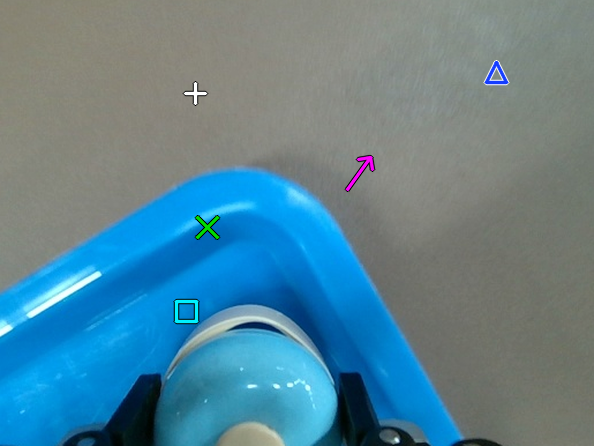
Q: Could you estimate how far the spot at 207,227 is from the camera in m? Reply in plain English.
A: I'd say 0.143 meters.
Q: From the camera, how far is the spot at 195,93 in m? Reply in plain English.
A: It's roughly 0.173 meters from the lens.
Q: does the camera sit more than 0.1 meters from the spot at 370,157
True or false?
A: True
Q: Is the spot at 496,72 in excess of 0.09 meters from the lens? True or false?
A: True
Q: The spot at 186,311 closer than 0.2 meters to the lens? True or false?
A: True
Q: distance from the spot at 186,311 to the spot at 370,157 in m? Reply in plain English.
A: My estimate is 0.092 meters.
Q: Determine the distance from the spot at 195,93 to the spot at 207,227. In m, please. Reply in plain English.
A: That's roughly 0.060 meters.
